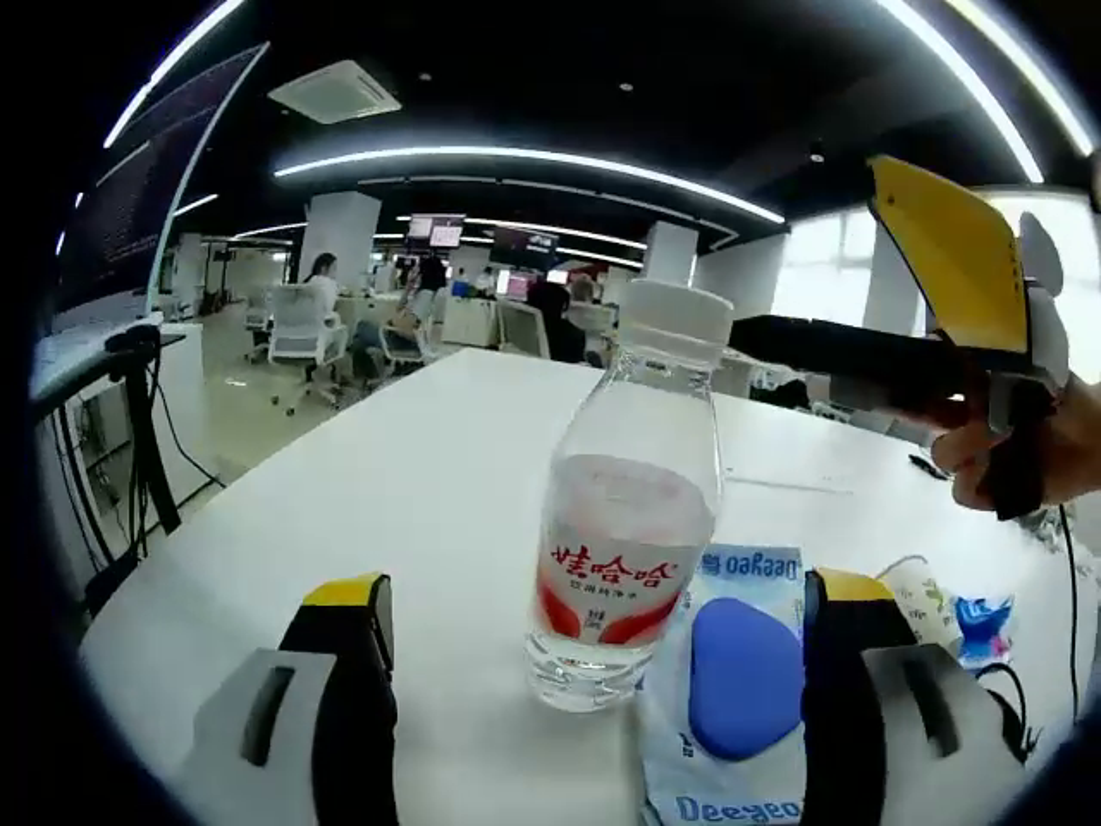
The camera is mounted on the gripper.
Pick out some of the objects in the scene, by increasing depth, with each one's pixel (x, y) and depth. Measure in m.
- clear plastic water bottle: [633, 496], 0.094 m
- blue oval object: [747, 680], 0.142 m
- white office chair: [303, 336], 1.866 m
- white office chair: [522, 327], 2.012 m
- black computer monitor: [513, 246], 2.969 m

